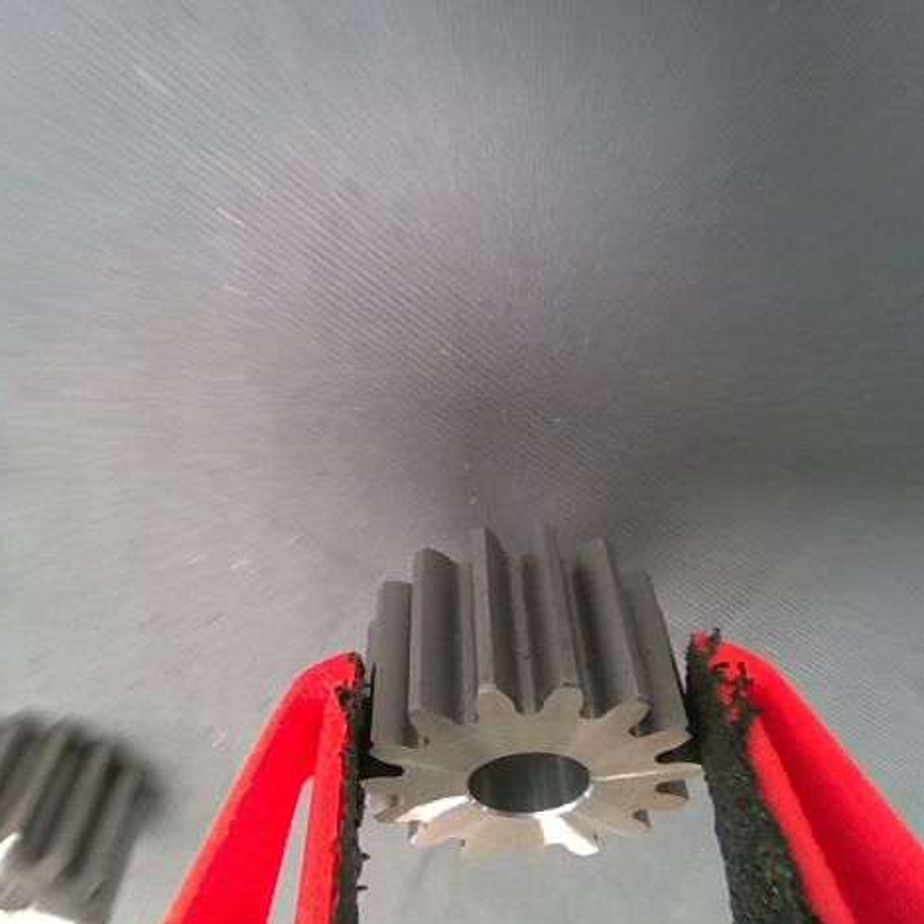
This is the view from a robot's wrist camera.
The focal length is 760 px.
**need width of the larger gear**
3.5cm

